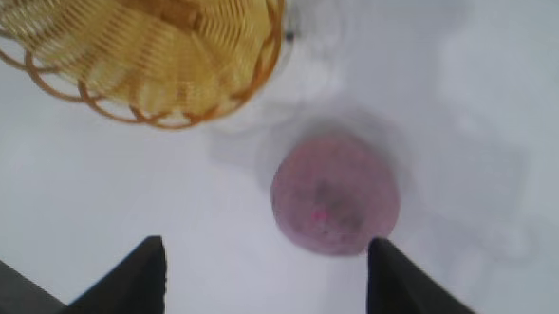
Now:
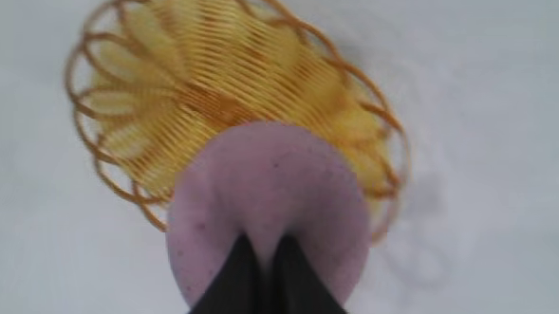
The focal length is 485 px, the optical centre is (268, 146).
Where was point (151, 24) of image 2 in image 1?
out of view
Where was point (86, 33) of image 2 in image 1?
out of view
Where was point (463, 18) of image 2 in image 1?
out of view
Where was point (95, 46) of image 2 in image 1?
out of view
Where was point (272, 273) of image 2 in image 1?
on the gripper
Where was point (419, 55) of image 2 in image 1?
out of view
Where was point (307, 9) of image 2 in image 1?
out of view
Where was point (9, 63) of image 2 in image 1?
out of view
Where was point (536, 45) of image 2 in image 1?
out of view
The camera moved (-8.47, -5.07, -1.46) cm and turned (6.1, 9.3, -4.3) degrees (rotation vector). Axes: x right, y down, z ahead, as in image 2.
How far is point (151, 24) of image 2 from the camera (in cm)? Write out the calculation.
Same point in image 1: out of view, so can't triangulate
Depth ≈ 27.0 cm
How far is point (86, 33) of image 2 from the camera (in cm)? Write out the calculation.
Same point in image 1: out of view, so can't triangulate
Depth ≈ 28.6 cm
